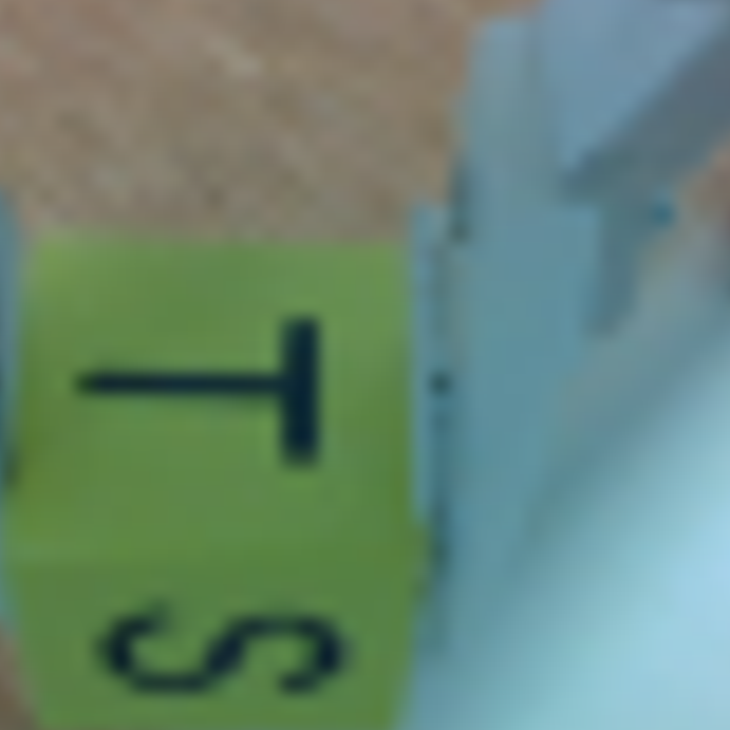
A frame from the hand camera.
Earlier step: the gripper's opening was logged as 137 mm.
> Which has the lower depth value, the surface at (720, 365) or the surface at (196, 552)? Reply in plain English.
Should be the surface at (196, 552).
> Tell me the distance from the camera to the point at (215, 533). Reply in plain English.
Looks like 17.3 centimetres.
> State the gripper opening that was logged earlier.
137 mm
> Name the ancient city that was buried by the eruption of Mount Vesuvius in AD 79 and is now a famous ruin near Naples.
Pompeii was buried by the eruption of Mount Vesuvius in AD 79.
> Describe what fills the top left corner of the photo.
It is a brownish, speckled surface.
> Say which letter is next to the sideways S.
A sideways T is next to the S, just above it in the photo.
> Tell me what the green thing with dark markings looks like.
It looks like a green strip or block with dark letters on it, turned sideways.
